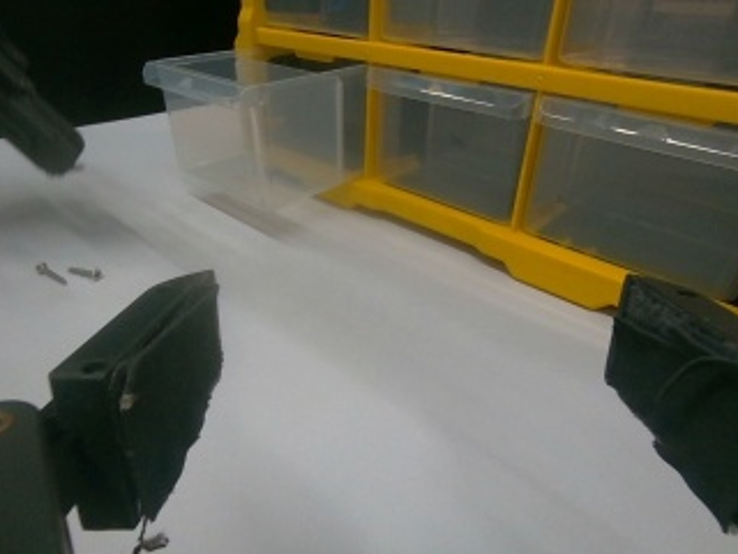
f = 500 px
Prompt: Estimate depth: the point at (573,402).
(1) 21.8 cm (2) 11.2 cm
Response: 1

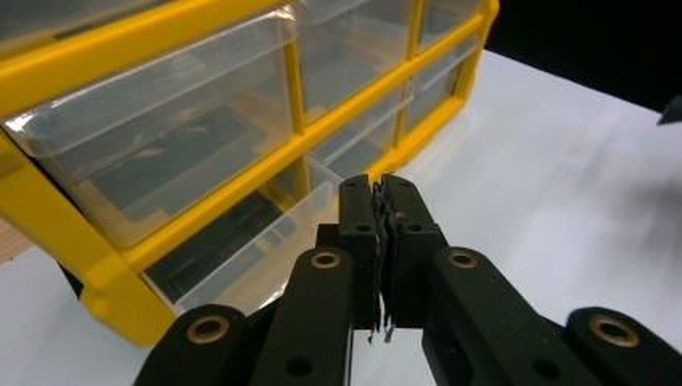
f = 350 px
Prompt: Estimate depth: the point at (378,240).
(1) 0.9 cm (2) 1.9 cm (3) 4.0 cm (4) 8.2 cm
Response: 4

